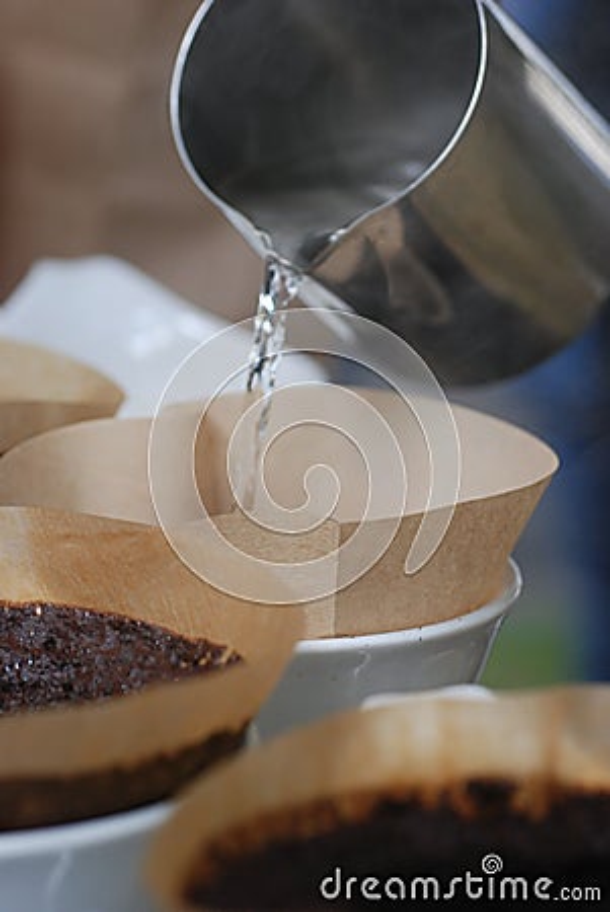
estimated depth of the white bowl near (x=384, y=663) = 59 cm
the spot at pixel (x=300, y=122) depth estimate = 72 cm
distance camera to the spot at pixel (x=323, y=744) = 45 cm
lens-to-spot at pixel (x=355, y=296) distance = 72 cm
the spot at pixel (x=430, y=440) depth = 70 cm
the spot at pixel (x=430, y=440) to the white bowl near (x=384, y=663) straight line = 12 cm
